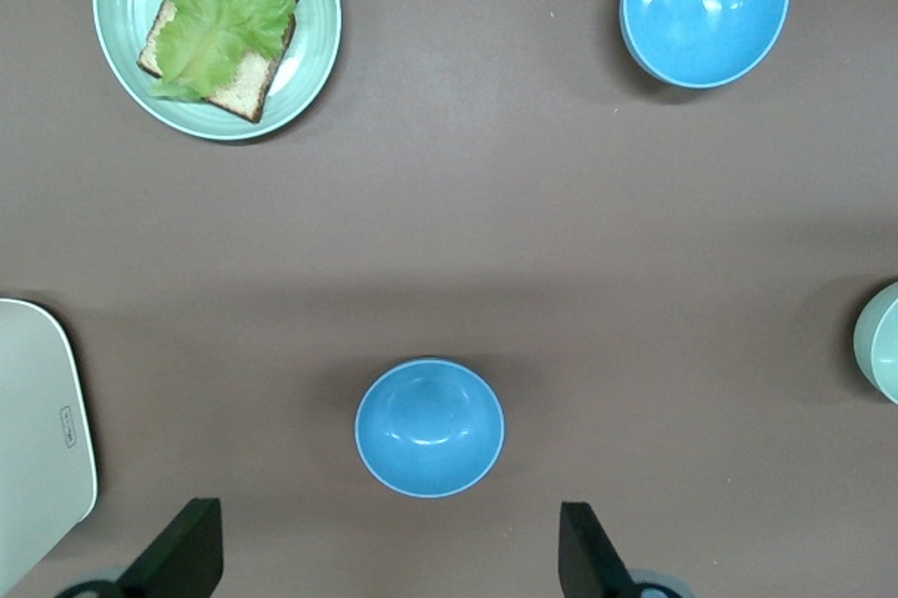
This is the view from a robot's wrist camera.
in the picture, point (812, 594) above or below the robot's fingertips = below
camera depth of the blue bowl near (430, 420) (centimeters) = 56.0
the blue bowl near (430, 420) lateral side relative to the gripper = right
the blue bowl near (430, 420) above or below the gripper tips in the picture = above
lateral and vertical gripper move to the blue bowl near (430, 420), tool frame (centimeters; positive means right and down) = [1.0, 9.2]
